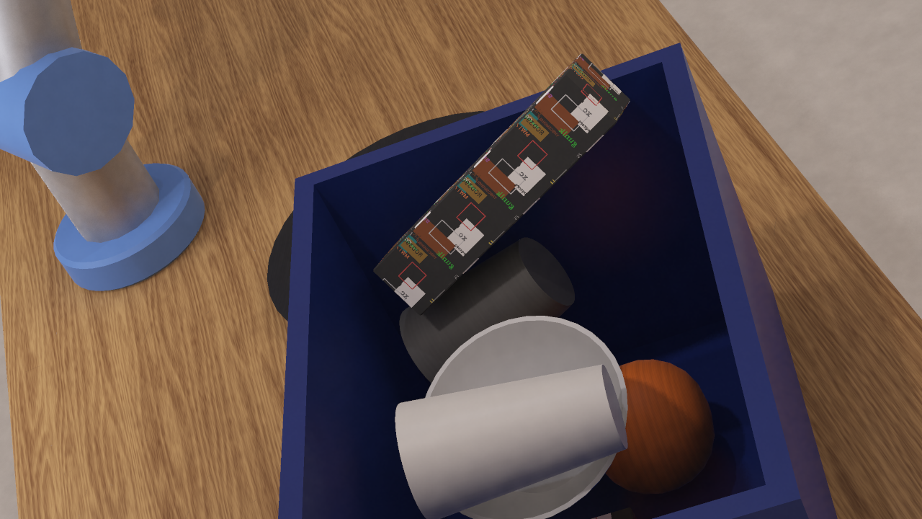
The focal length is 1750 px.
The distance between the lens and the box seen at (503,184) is 103.8 cm.
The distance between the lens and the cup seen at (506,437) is 92.7 cm.
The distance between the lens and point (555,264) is 111.7 cm.
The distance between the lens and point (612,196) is 112.8 cm.
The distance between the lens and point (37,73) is 139.4 cm.
